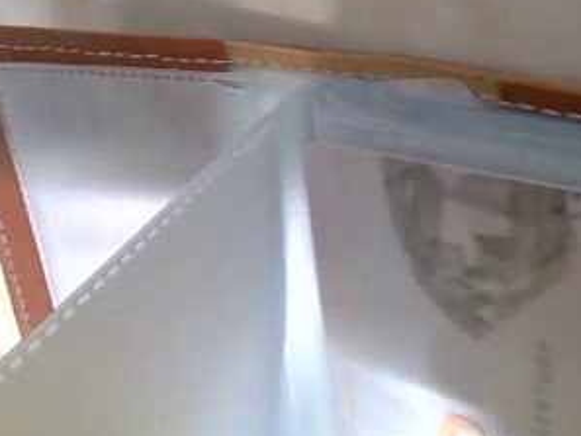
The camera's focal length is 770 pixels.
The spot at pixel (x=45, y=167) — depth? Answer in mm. Close to 139 mm.
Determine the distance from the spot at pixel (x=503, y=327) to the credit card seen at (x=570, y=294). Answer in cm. About 1.0 cm apart.
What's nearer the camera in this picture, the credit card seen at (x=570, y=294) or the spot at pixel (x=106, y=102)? The credit card seen at (x=570, y=294) is closer.
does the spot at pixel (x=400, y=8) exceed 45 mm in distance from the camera Yes
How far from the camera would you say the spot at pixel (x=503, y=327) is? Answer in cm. Roughly 8.8 cm from the viewpoint.
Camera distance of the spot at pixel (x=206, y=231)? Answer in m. Roughly 0.097 m.
